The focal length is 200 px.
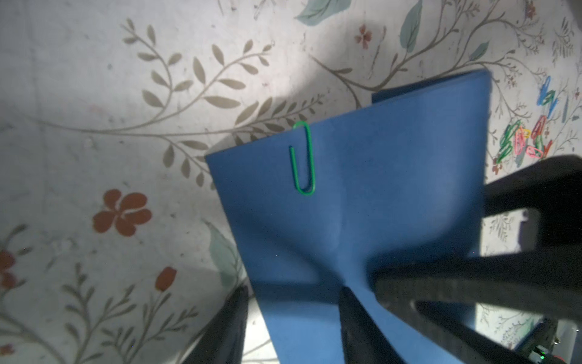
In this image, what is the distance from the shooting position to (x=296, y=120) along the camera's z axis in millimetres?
97

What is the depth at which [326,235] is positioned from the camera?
96 millimetres

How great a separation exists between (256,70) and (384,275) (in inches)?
4.14

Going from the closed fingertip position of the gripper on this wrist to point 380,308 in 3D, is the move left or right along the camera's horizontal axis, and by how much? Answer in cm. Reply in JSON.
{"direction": "right", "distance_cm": 4.6}

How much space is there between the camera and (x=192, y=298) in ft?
0.289

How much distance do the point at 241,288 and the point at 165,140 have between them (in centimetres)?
6.6

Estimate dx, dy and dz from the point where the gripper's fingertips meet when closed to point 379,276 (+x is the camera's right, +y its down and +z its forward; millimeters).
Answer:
(43, -8, 3)

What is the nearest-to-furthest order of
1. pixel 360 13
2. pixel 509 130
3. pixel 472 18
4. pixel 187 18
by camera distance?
1. pixel 187 18
2. pixel 360 13
3. pixel 472 18
4. pixel 509 130

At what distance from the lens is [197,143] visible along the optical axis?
0.081 m

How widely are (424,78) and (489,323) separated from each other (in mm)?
273

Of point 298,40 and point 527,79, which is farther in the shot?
point 527,79

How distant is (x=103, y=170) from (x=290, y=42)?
8.7cm

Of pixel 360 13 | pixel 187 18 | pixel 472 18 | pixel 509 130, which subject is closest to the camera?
pixel 187 18

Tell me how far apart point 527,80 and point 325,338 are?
0.912 ft

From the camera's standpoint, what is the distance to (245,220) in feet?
0.298

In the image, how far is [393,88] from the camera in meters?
0.121

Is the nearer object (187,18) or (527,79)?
(187,18)

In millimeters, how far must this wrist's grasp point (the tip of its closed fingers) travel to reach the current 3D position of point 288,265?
13

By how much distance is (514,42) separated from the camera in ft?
0.567

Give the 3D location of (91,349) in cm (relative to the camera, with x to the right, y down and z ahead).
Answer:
(-7.4, 5.8, 7.5)

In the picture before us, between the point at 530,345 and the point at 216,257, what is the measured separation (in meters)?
0.462

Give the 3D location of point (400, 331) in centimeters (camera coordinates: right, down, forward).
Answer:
(5.9, 7.5, 10.8)

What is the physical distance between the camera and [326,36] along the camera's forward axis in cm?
9.8

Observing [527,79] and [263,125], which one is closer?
[263,125]

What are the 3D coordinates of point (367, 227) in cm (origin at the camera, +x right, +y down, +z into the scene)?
(3.6, 2.0, 9.5)

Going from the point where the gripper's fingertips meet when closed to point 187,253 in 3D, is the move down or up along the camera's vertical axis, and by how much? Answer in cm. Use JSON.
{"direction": "up", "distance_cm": 2.3}

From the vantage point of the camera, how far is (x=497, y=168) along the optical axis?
190 millimetres
